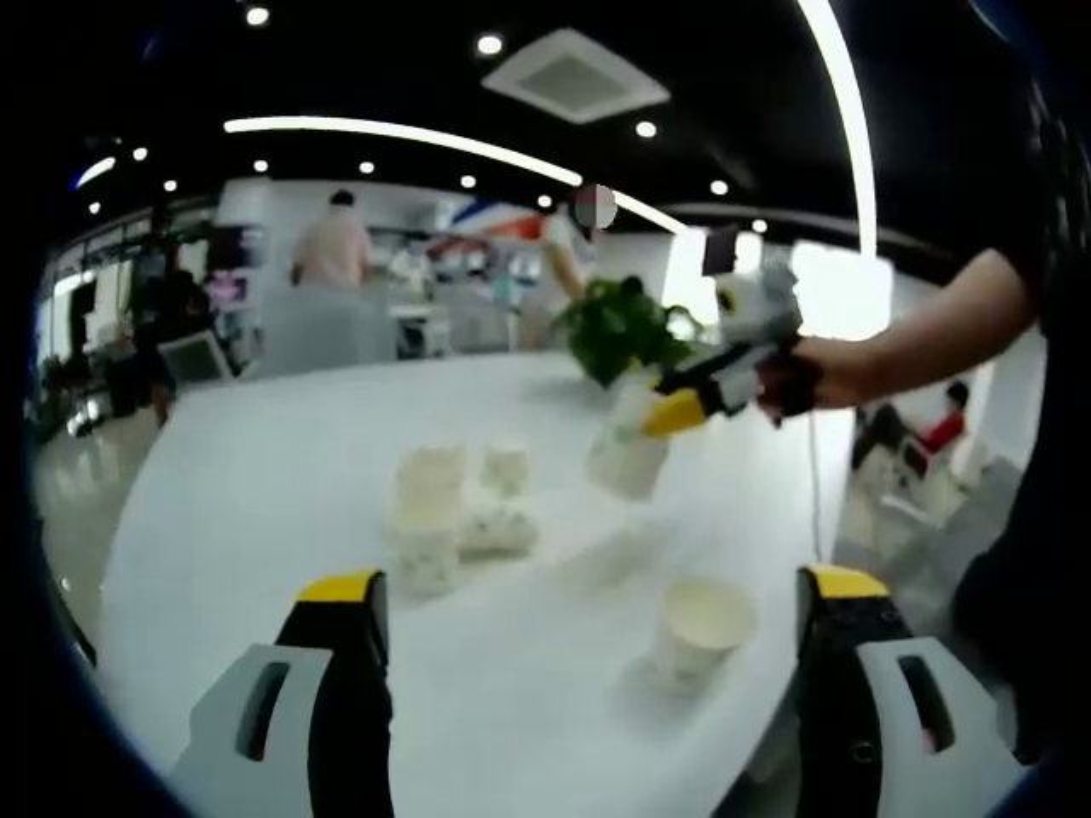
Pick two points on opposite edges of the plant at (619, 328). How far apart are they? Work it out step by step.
True span ≈ 24.1 cm
Edges: (571, 351), (662, 309)
Apparent span = sqrt((662 - 571)^2 + (351 - 309)^2) = 100 px
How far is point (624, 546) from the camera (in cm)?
40.0
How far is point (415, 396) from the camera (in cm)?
78.8
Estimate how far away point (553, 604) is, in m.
0.303
